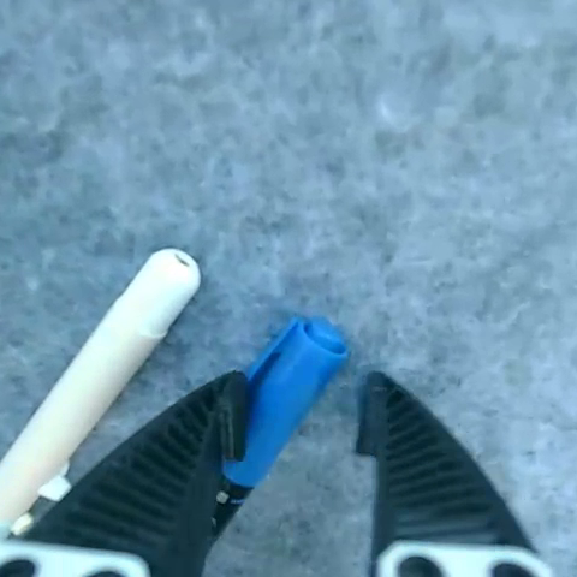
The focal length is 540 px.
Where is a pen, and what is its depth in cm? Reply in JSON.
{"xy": [138, 319], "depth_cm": 10.8}
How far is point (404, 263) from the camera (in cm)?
11.0
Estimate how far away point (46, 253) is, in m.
0.113
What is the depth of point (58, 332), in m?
0.120
